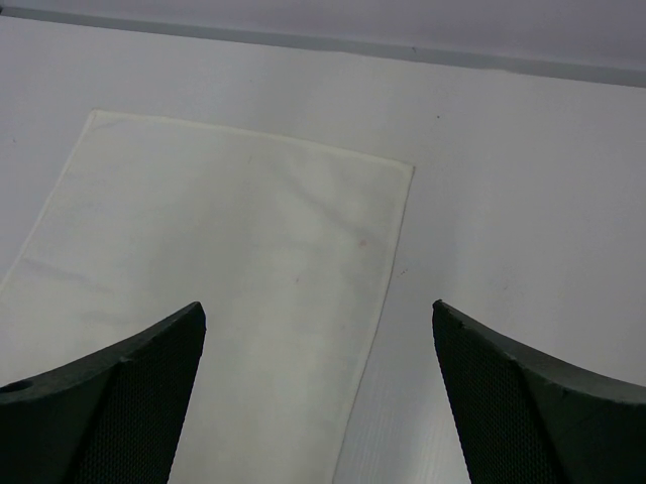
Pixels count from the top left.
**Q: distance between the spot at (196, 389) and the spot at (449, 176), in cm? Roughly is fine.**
38

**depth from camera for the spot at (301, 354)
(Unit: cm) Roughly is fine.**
43

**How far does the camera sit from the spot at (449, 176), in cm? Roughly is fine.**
46

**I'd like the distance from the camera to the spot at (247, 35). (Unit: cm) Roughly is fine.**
57

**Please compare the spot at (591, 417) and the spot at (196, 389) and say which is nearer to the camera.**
spot at (591, 417)

